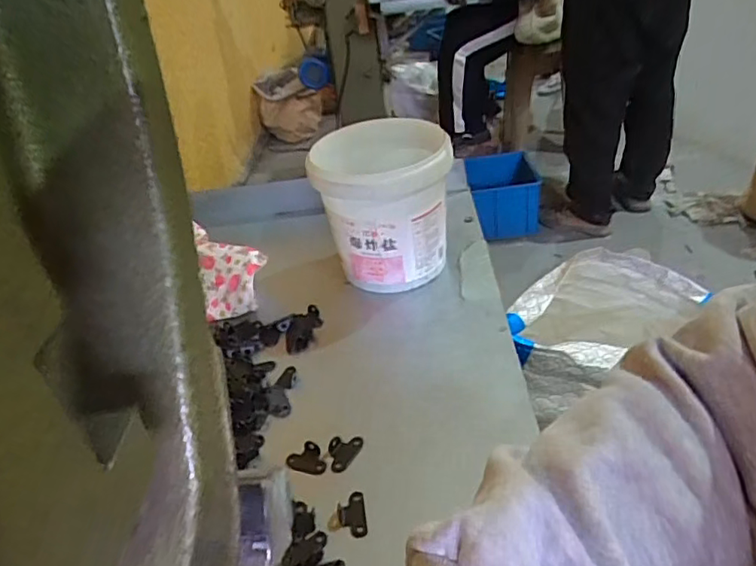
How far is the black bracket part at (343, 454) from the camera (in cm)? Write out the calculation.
Edge pixels: (337, 436), (337, 473)
True size ≈ 2.5 cm
Size in pixels = 473 - 436 = 37 px
Focal length ≈ 580 px
Depth = focal length × true size / size in pixels = 580 × 2.5 / 37 = 39.2 cm
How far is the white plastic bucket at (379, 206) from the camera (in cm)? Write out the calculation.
Edge pixels: (379, 118), (379, 293)
True size ≈ 16.1 cm
Size in pixels = 293 - 118 = 175 px
Depth = focal length × true size / size in pixels = 580 × 16.1 / 175 = 53.4 cm
